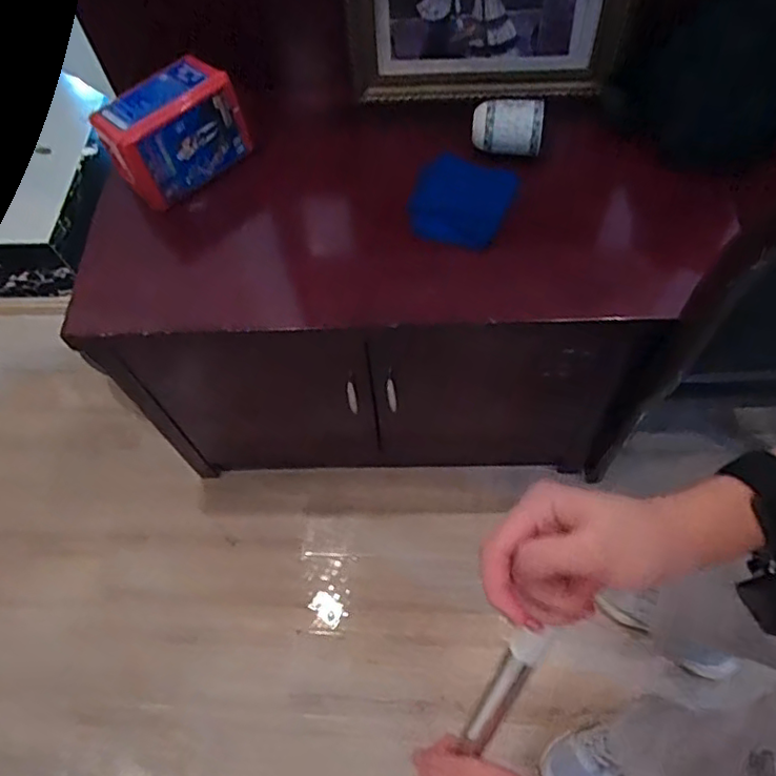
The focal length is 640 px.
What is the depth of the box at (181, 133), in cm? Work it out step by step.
Edges: (116, 169), (237, 95)
True size ≈ 22.7 cm
Apparent size = √((237 − 116)² + (169 − 95)²) = 142 px
Depth = focal length × true size / apparent size = 640 × 22.7 / 142 = 102.3 cm
